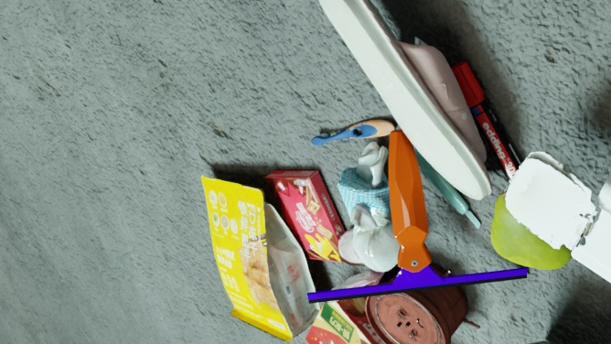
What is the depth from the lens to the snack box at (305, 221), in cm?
111.7
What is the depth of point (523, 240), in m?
0.84
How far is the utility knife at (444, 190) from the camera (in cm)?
94.2
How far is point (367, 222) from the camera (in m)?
0.95
